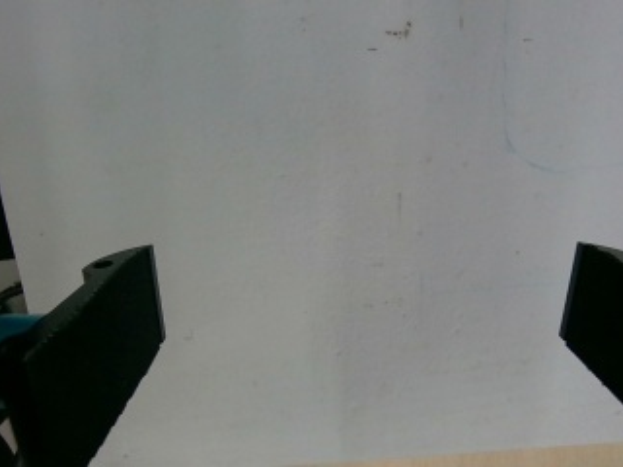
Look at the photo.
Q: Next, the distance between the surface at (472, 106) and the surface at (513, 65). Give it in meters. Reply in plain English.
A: The distance of the surface at (472, 106) from the surface at (513, 65) is about 0.032 meters.
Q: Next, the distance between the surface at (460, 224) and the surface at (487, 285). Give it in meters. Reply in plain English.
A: The distance of the surface at (460, 224) from the surface at (487, 285) is about 0.044 meters.
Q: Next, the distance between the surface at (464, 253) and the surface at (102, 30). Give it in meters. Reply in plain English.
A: The distance of the surface at (464, 253) from the surface at (102, 30) is about 0.248 meters.
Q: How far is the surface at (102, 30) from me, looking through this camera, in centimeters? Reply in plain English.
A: Measured from the camera, the surface at (102, 30) is 23.4 centimeters away.
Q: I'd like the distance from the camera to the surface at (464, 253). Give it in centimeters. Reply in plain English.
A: The distance from the camera to the surface at (464, 253) is 26.4 centimeters.
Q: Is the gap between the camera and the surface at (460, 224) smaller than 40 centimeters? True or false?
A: True.
